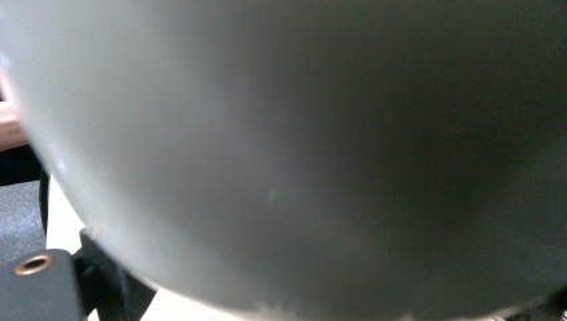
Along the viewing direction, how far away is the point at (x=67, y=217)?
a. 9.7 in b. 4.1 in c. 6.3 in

a

